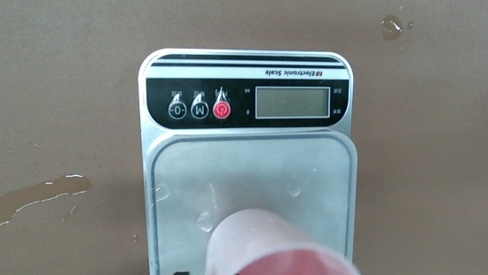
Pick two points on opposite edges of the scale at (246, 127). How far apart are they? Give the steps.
True span ~ 14.4 cm
Edges: (146, 197), (355, 186)
Span in the image = sqrt((355 - 146)**2 + (197 - 186)**2) = 209 px
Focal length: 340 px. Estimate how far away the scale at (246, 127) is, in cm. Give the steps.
Depth = focal length * true span / span in the image = 340 * 14.4 / 209 = 23.4 cm
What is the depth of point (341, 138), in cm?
23.1
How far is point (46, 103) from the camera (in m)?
0.22
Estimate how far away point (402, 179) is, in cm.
28.2
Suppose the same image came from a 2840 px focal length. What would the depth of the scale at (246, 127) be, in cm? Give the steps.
Depth = focal length * true span / span in the image = 2840 * 14.4 / 209 = 195.7 cm
